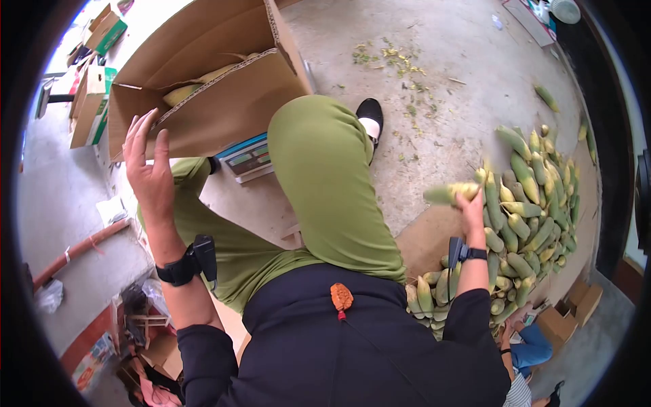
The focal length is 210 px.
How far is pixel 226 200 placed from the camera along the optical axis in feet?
2.33

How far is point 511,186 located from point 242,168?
3.268 feet

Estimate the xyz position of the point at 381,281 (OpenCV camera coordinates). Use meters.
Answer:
(0.076, 0.131, 0.328)

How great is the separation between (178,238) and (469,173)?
33.43 inches

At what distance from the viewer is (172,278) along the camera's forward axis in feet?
0.67

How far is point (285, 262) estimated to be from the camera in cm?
36.0

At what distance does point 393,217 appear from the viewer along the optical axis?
0.70m

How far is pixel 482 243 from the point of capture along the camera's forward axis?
388 mm

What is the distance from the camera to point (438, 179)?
66.2cm

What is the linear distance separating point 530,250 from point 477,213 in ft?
1.54

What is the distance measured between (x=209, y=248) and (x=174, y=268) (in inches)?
2.40

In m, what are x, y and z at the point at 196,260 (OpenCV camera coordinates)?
(-0.201, 0.083, 0.245)

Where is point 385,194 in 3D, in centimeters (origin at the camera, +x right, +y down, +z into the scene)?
(16.6, -3.1, 68.2)

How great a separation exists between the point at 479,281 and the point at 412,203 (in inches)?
15.27

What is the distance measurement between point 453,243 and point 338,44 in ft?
2.29

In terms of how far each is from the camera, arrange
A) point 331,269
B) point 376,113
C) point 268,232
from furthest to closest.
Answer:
point 268,232, point 376,113, point 331,269

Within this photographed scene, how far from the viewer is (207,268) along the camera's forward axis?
260 mm

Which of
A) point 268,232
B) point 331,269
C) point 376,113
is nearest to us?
point 331,269

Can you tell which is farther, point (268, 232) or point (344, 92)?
point (268, 232)

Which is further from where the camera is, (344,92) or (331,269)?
(344,92)

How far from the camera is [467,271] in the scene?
36.3 centimetres

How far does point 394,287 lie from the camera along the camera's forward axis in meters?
0.34
